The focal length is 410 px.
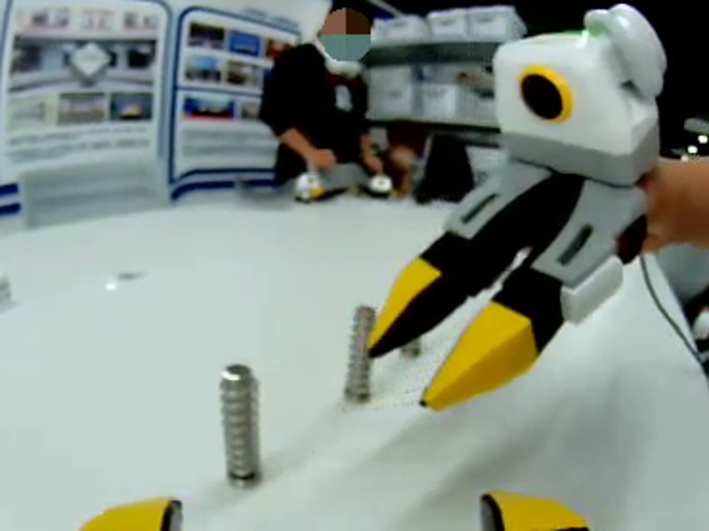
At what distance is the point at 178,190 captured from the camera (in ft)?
7.14

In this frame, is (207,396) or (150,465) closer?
(150,465)

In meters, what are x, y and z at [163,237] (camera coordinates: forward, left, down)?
(0.663, 0.336, -0.056)

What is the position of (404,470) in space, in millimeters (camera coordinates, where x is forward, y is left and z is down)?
(179, -26, 99)

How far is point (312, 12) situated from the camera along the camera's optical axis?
8.521 feet

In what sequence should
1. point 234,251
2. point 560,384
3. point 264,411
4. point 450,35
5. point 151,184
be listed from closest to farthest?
point 264,411 < point 560,384 < point 234,251 < point 151,184 < point 450,35

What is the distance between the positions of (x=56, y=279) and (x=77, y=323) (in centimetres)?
16.8

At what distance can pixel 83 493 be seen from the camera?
0.429ft

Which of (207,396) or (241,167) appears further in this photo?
(241,167)

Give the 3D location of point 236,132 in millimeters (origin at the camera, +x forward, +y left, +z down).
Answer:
(2390, 727, -852)

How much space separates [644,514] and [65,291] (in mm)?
539

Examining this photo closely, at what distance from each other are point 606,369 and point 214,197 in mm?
2392

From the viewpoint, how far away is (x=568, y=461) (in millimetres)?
187

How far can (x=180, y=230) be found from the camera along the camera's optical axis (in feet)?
2.41

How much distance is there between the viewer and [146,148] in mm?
1960

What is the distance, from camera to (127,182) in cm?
97.4

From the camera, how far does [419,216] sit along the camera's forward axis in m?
1.15

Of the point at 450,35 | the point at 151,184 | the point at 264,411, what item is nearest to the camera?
the point at 264,411

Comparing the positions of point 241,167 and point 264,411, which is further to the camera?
point 241,167

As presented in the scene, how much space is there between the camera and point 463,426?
217 mm

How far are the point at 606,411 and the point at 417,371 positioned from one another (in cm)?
14.6

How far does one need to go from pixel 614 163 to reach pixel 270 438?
0.21 m

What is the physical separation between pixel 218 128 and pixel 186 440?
2.42m
